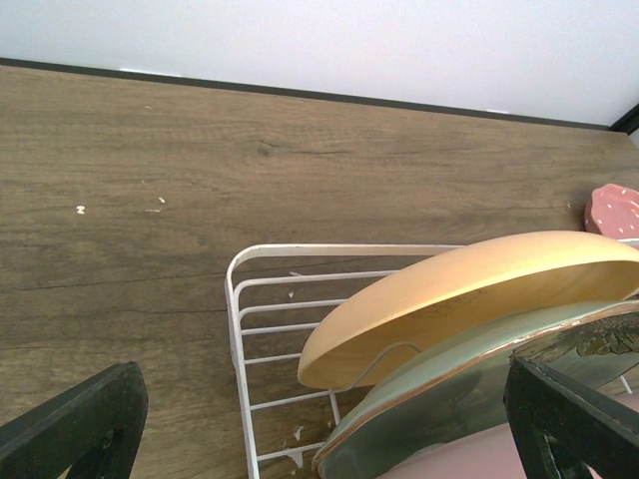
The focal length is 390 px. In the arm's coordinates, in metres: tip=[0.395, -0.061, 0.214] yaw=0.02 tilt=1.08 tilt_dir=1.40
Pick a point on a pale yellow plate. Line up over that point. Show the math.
Pale yellow plate: at (469, 289)
Going straight down, the gripper lands at: (225, 466)
Offset right in the picture ~ 0.061 m
Offset up in the picture ~ 0.043 m
Picture right, in the arm's axes = (cos(yaw), sin(yaw)) = (cos(0.02), sin(0.02)) = (1.000, 0.020)
Picture up, in the arm's axes = (-sin(yaw), cos(yaw)) = (-0.020, 1.000)
Move = offset right * picture right + offset up * picture up = 0.061 * (1.000, 0.020) + 0.043 * (-0.020, 1.000) = (0.060, 0.044) m
New position = tip + move = (0.395, -0.061) + (0.060, 0.044) = (0.455, -0.017) m
Length of the move = sqrt(0.060**2 + 0.044**2) = 0.074 m
Lined up already (within 0.02 m)? 0.074 >= 0.02, so no
